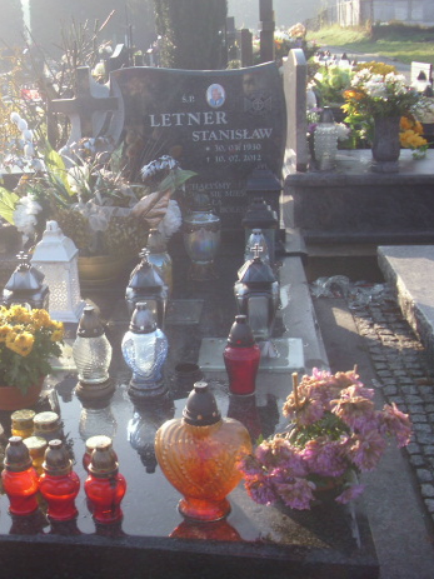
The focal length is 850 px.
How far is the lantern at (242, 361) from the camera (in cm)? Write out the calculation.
Endpoints: (241, 314), (241, 396)
Actual span ≈ 23.3 cm
Span in pixels = 396 - 314 = 82 px
Distance = focal length * actual span / span in pixels = 850 * 23.3 / 82 = 241.5 cm
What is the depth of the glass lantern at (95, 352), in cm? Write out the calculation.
Endpoints: (90, 304), (93, 401)
Actual span ≈ 27.7 cm
Span in pixels = sqrt((93 - 90)^2 + (401 - 304)^2) = 97 px
Distance = focal length * actual span / span in pixels = 850 * 27.7 / 97 = 242.7 cm
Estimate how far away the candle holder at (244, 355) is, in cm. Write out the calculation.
Endpoints: (241, 314), (241, 396)
Actual span ≈ 23.4 cm
Span in pixels = 396 - 314 = 82 px
Distance = focal length * actual span / span in pixels = 850 * 23.4 / 82 = 242.6 cm
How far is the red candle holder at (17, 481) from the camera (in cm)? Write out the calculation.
Endpoints: (20, 437), (19, 516)
Actual span ≈ 16.2 cm
Span in pixels = sqrt((20 - 19)^2 + (516 - 437)^2) = 79 px
Distance = focal length * actual span / span in pixels = 850 * 16.2 / 79 = 174.3 cm
